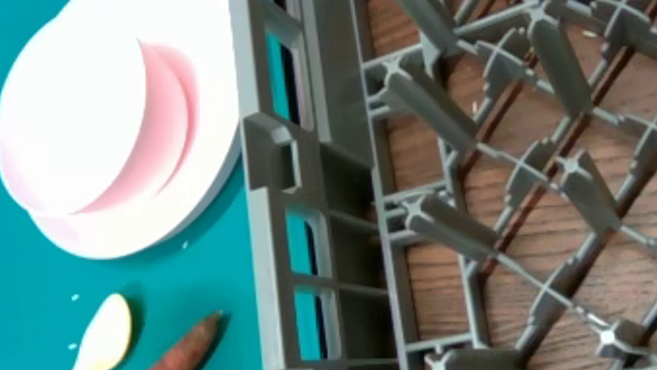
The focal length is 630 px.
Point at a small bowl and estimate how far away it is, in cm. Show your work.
Pixel: (92, 123)
Endpoints: (93, 24), (93, 210)
Size in pixels = 210 - 24 = 186 px
Actual size ~ 10.2 cm
Depth = focal length * actual size / size in pixels = 630 * 10.2 / 186 = 34.5 cm
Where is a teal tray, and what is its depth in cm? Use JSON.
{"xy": [22, 293], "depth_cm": 42.2}
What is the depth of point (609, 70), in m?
0.28
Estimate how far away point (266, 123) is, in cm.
23.7
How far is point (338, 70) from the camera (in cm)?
29.5
